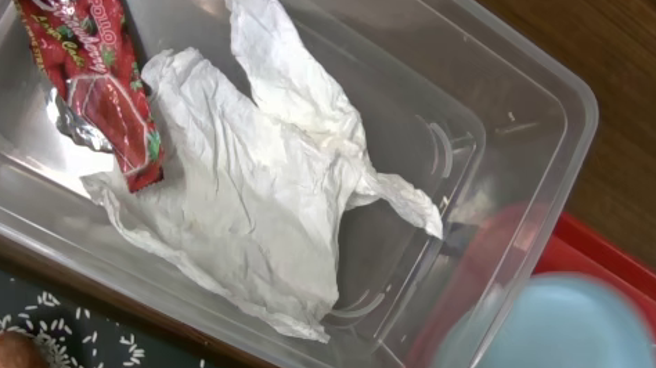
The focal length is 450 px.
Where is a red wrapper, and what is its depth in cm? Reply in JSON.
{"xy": [101, 74], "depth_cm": 25.3}
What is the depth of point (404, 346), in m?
0.300
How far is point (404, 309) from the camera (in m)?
0.307
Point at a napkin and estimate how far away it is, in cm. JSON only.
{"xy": [252, 198], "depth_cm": 27.4}
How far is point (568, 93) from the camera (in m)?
0.217
